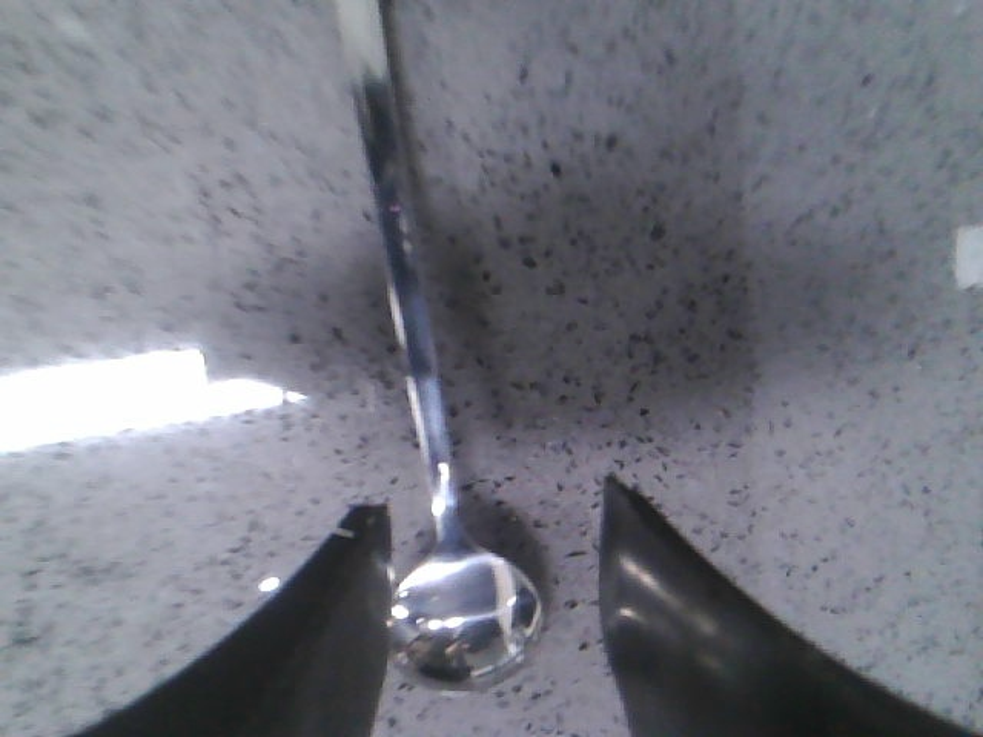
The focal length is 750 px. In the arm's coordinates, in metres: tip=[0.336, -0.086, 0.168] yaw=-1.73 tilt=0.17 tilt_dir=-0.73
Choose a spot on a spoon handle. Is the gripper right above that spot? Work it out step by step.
Spoon handle: at (370, 72)
Where the gripper would land: (478, 436)
Error right in the picture ≈ -0.020 m
Error up in the picture ≈ 0.079 m
Picture right, in the arm's axes = (cos(yaw), sin(yaw)) = (cos(-1.73), sin(-1.73)) = (-0.159, -0.987)
Picture up, in the arm's axes = (-sin(yaw), cos(yaw)) = (0.987, -0.159)
Move = error right × picture right + error up × picture up = -0.020 × (-0.159, -0.987) + 0.079 × (0.987, -0.159) = (0.081, 0.007) m
Goal = tip + move = (0.336, -0.086) + (0.081, 0.007) = (0.417, -0.079) m
Length of the move = √(0.081² + 0.007²) = 0.081 m
Lined up (within 0.02 m)? 0.081 ≥ 0.02, so no
